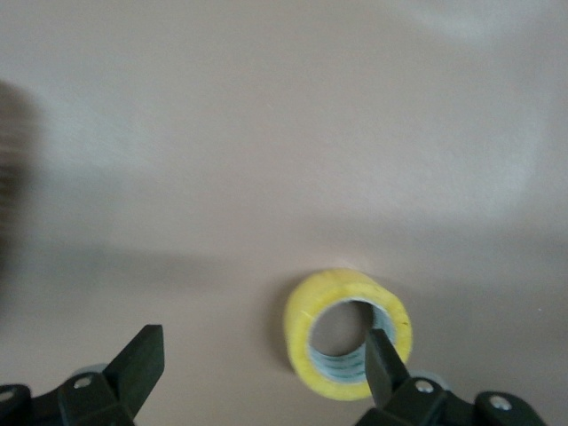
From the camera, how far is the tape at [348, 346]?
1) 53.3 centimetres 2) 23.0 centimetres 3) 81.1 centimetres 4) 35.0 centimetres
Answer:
4
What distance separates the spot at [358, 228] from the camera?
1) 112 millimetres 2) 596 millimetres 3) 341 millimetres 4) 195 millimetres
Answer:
3
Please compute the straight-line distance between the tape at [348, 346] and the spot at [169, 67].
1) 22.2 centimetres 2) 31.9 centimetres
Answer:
2
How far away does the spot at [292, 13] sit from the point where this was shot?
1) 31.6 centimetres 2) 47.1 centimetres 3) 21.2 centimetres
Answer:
1
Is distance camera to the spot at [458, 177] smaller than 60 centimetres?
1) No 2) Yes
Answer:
2
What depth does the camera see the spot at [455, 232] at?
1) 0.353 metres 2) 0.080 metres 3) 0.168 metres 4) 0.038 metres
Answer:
1
